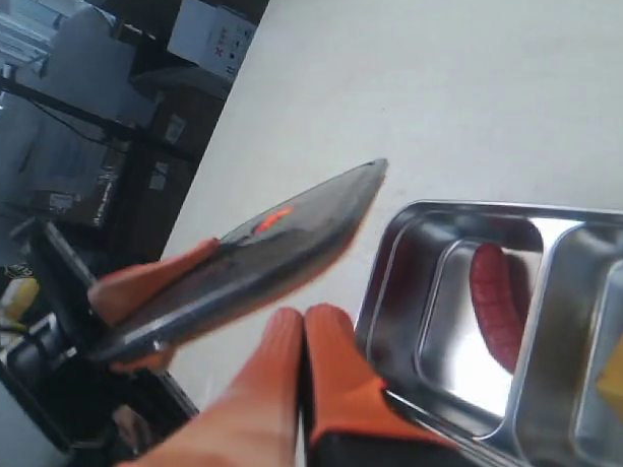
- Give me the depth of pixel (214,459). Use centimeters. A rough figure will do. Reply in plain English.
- In camera coordinates, pixel (214,459) has a depth of 6 centimeters.
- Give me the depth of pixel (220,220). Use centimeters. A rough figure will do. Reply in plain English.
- In camera coordinates, pixel (220,220) has a depth of 83 centimeters.
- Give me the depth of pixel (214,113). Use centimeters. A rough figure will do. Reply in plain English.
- In camera coordinates, pixel (214,113) has a depth of 182 centimeters.
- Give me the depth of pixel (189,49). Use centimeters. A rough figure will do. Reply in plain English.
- In camera coordinates, pixel (189,49) has a depth of 159 centimeters.
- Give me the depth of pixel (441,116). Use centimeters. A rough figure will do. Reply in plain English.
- In camera coordinates, pixel (441,116) has a depth of 49 centimeters.
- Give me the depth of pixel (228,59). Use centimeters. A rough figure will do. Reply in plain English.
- In camera coordinates, pixel (228,59) has a depth of 166 centimeters.
